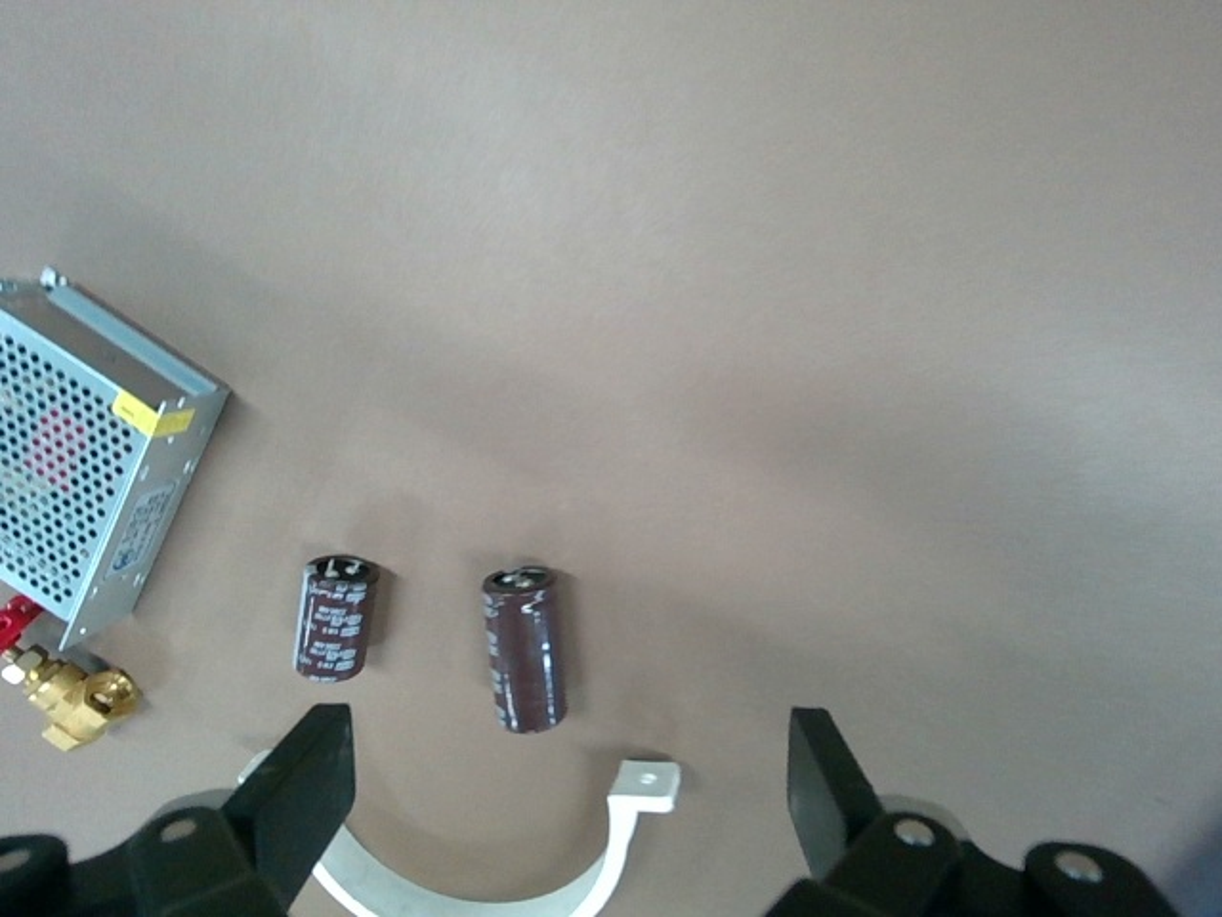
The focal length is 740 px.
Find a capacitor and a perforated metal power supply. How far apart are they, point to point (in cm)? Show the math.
Capacitor: at (520, 597), depth ≈ 29.0 cm
Perforated metal power supply: at (107, 415), depth ≈ 28.4 cm
Offset in the image plane ≈ 17.5 cm
Depth offset = 29.0 − 28.4 = 0.6 cm
Straight-line distance = √(offset in the image plane² + depth offset²) = √(17.5² + 0.6²) = 17.5 cm
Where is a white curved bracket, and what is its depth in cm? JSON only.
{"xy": [350, 874], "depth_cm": 34.5}
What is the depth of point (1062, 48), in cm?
23.9
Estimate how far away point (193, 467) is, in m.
0.325
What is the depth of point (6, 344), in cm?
28.5
